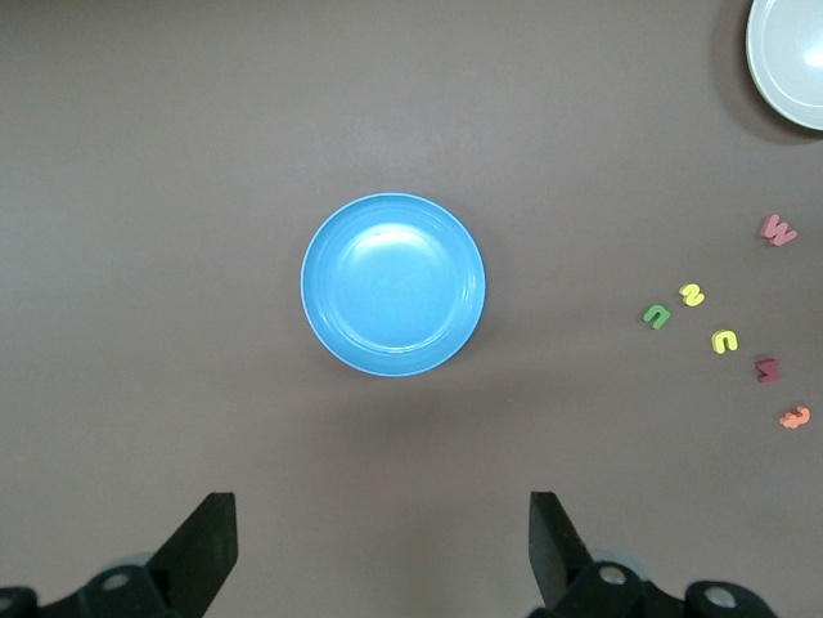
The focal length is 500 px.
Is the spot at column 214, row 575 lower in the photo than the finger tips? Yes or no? yes
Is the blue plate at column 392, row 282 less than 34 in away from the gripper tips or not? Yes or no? yes
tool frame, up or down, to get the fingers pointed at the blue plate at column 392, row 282 up
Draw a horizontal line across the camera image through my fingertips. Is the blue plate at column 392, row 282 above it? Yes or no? yes
